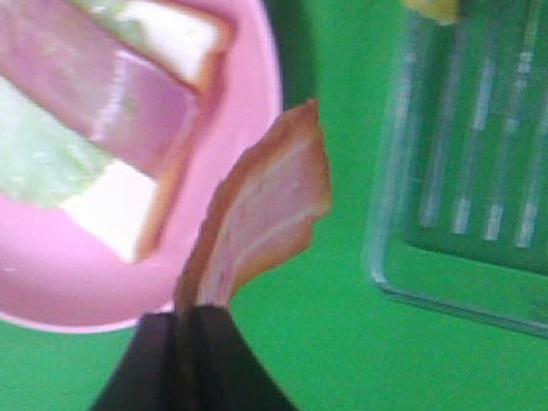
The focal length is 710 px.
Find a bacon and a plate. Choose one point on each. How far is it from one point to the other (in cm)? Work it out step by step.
Bacon: pixel (4, 17), depth ≈ 28.9 cm
Plate: pixel (17, 260), depth ≈ 33.2 cm
Offset across the image ≈ 10.3 cm
Depth offset = 33.2 - 28.9 = 4.3 cm
Straight-line distance = sqrt(offset across the image^2 + depth offset^2) = sqrt(10.3^2 + 4.3^2) = 11.2 cm
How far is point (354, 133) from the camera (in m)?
0.279
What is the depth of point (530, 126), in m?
0.257
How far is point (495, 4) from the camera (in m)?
0.254
